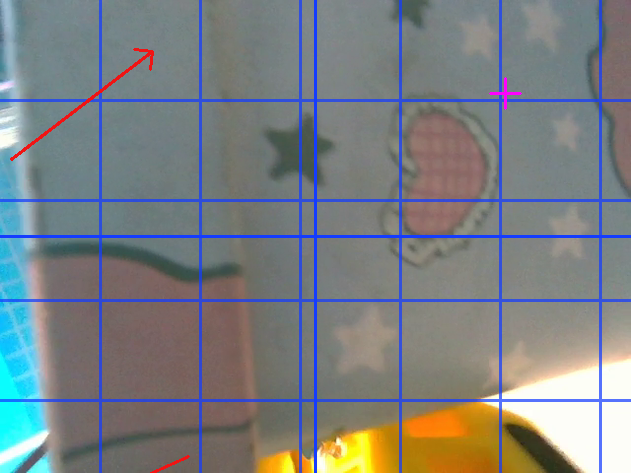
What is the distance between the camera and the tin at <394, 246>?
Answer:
6.1 cm.
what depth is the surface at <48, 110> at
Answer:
4.8 cm.
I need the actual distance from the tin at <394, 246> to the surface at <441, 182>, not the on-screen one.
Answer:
1.3 cm.
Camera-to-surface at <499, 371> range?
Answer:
6.6 cm.
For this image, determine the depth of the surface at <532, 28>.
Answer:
6.3 cm.
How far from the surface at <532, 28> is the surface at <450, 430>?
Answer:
6.7 cm.
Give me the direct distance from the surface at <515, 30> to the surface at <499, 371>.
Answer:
5.7 cm.
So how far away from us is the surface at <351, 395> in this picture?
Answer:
6.1 cm.
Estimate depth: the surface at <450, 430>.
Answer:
6.2 cm.
